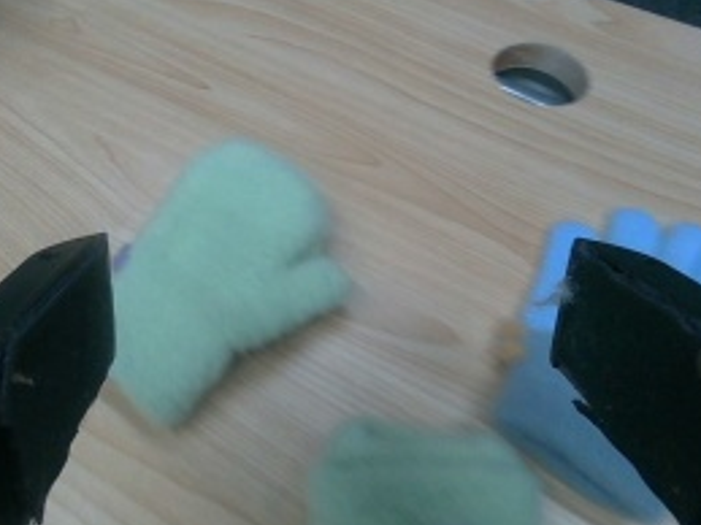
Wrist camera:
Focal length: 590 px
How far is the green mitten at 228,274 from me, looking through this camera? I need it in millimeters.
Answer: 214 mm
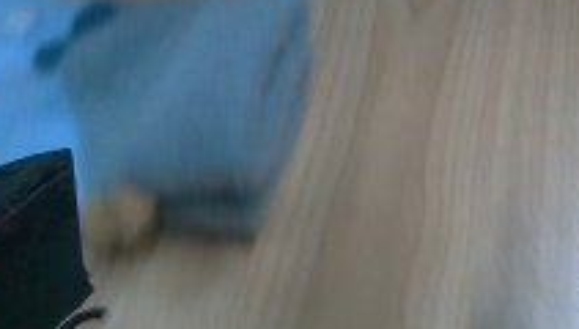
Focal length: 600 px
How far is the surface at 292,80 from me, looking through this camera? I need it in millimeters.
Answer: 163 mm
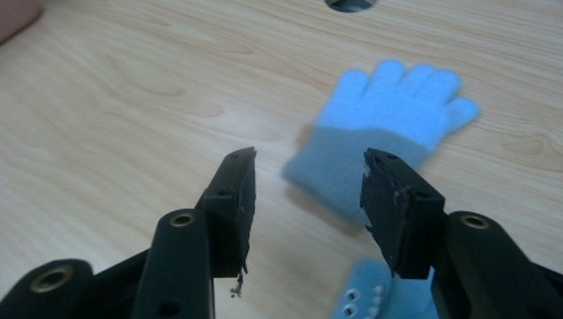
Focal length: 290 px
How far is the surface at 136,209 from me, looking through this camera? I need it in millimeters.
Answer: 183 mm
